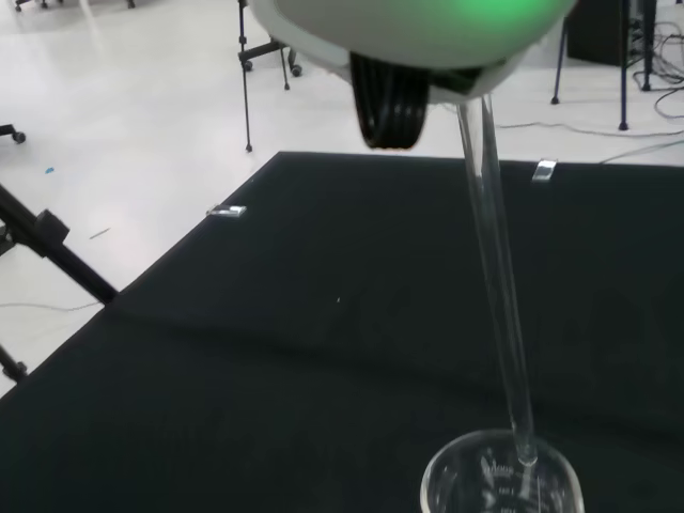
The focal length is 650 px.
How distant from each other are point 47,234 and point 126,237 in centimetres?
174.8

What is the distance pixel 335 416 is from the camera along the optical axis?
18.26 inches

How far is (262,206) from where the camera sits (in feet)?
2.431

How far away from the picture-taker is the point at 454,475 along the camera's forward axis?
12.16 inches

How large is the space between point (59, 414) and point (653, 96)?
249.9 cm

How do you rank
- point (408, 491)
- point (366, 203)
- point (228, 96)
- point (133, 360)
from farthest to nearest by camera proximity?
point (228, 96) > point (366, 203) > point (133, 360) > point (408, 491)

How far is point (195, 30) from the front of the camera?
14.735 ft

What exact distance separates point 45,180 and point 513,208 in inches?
104.47

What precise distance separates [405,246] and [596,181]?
0.208 meters

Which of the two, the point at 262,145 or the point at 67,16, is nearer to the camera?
the point at 262,145

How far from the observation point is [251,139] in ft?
9.207

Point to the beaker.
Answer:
(503, 483)

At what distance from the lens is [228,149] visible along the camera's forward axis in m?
2.769

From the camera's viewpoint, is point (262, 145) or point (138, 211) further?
point (262, 145)

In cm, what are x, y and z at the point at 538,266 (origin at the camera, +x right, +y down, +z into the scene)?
(16.6, 0.8, 56.3)

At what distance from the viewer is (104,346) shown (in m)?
0.580

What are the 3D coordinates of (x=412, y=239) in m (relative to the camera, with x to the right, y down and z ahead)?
(0.065, -0.017, 0.631)

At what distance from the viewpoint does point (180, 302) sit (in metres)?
0.613
